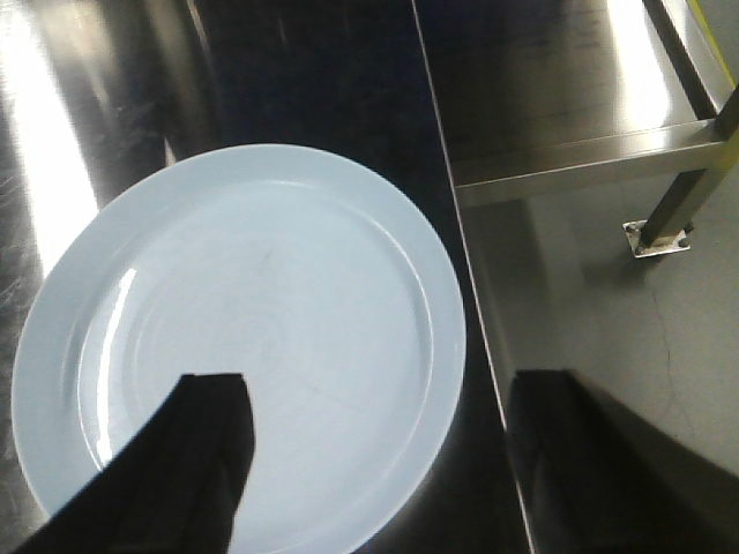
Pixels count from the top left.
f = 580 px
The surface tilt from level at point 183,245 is 5 degrees.
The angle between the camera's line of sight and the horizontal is 66 degrees.
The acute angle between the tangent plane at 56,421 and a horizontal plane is 49 degrees.
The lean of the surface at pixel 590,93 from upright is 86 degrees.
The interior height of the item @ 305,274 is 0.7 inches.
